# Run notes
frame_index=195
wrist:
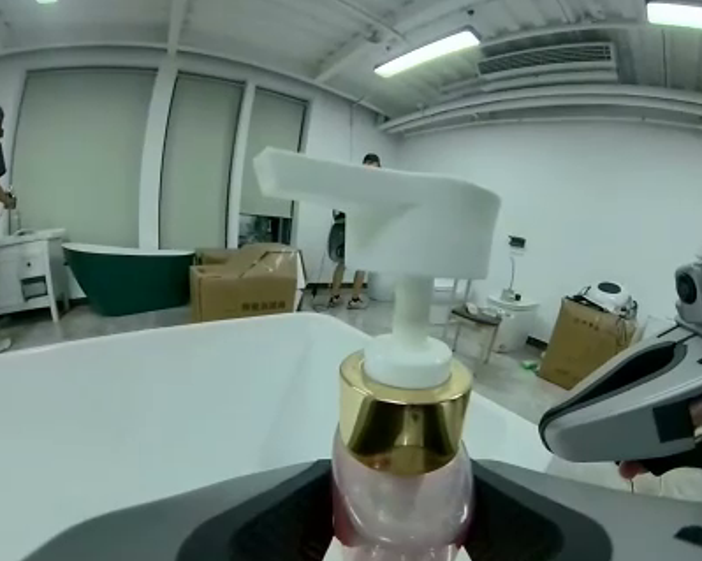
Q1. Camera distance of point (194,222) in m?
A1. 3.09

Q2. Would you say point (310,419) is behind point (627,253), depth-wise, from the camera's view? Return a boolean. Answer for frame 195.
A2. false

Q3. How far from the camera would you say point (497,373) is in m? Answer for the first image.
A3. 1.87

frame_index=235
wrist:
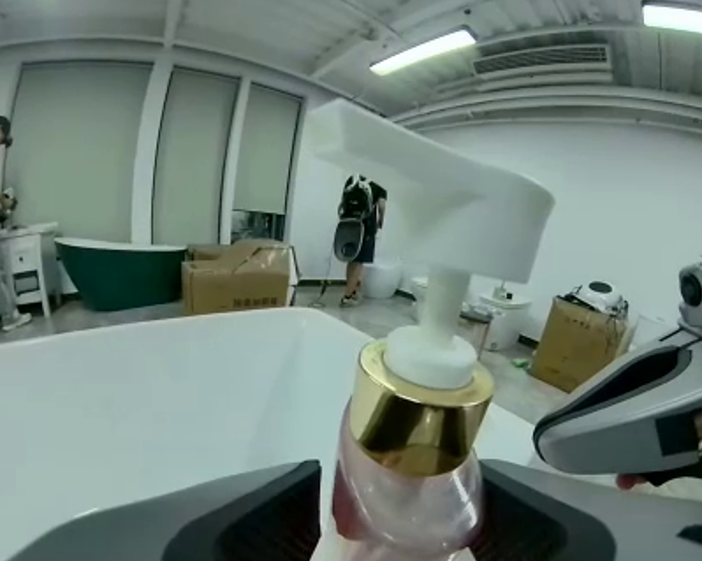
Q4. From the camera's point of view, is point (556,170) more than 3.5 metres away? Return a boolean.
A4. false

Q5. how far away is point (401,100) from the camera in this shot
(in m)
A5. 3.41

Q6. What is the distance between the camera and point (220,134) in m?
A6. 3.02

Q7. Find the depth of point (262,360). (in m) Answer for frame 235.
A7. 0.74

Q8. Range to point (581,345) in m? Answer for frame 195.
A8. 1.48

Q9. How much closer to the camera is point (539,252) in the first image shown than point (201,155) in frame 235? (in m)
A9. 0.48

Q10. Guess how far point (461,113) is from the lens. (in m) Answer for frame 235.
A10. 2.83

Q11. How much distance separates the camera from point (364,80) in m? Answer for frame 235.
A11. 3.14

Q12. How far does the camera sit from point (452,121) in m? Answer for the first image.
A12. 3.23

